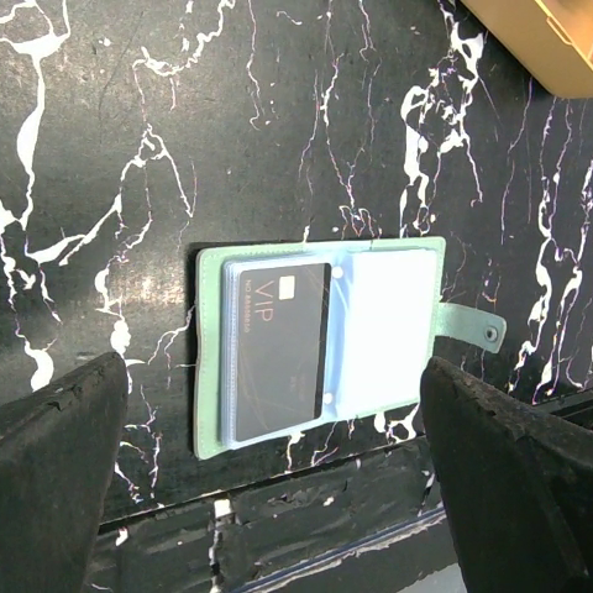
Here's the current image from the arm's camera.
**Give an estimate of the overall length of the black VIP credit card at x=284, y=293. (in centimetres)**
approximately 8.4 centimetres

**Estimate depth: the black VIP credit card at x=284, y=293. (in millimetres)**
approximately 257 millimetres

